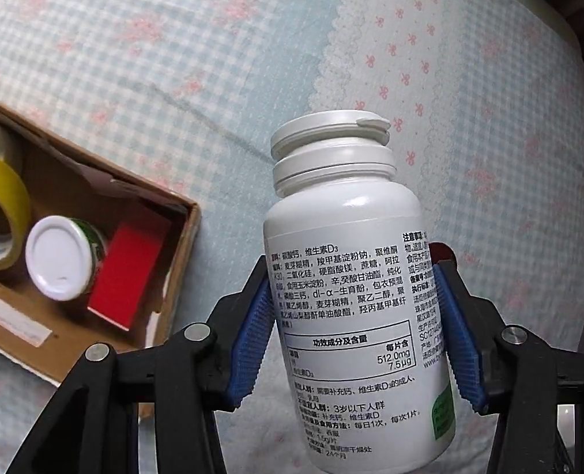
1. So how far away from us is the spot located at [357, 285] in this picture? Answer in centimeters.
approximately 8.3 cm
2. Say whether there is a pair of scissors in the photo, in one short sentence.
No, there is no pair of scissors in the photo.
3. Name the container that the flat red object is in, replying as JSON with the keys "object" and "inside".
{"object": "flat red object", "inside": "cardboard box"}
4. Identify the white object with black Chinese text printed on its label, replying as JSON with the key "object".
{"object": "supplement bottle"}
